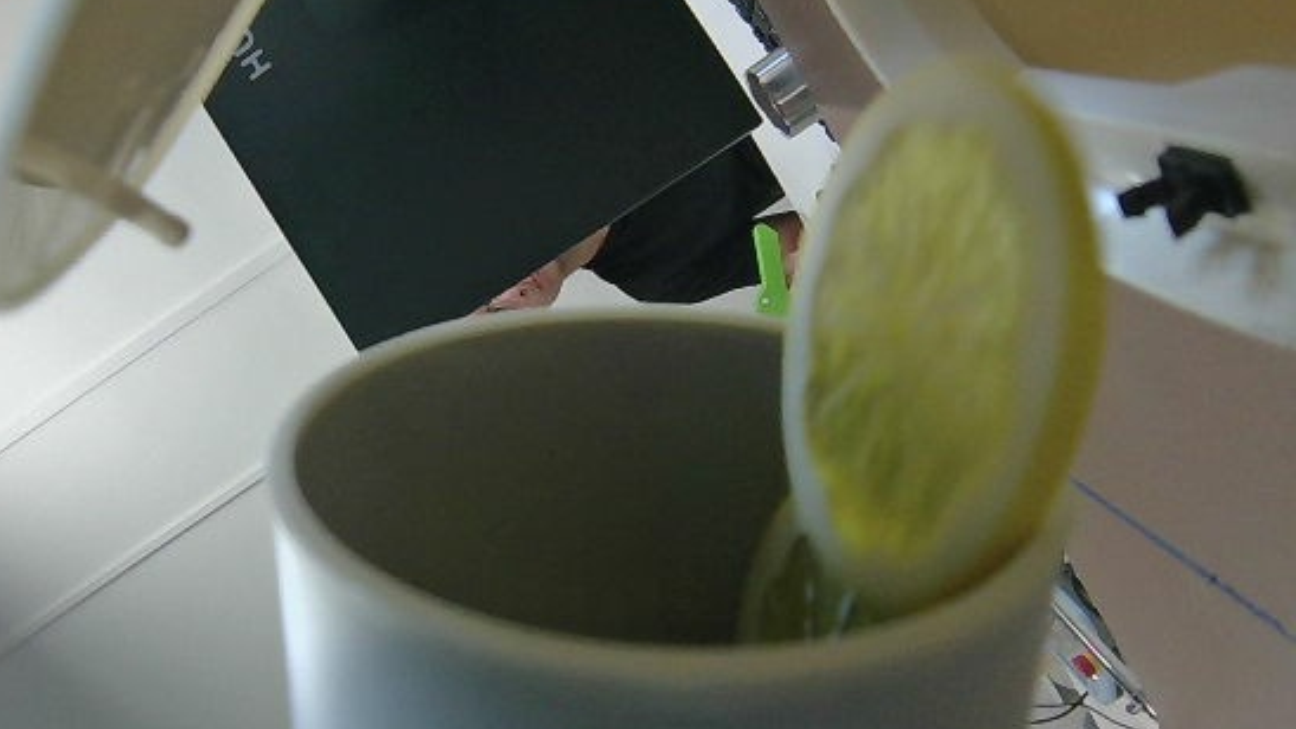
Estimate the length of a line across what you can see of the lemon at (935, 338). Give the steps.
Real size: about 3.2 cm
Edges: (788, 325), (1099, 353)
Size in the image = sqrt((1099 - 788)^2 + (353 - 325)^2) = 312 px
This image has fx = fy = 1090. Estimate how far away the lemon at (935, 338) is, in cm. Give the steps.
Depth = focal length * real size / size in the image = 1090 * 3.2 / 312 = 11.2 cm
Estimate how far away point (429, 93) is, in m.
0.751
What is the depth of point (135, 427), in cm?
270.0
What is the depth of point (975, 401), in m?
0.104
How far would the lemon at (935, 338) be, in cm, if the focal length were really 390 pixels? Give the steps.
Depth = focal length * real size / size in the image = 390 * 3.2 / 312 = 4.0 cm
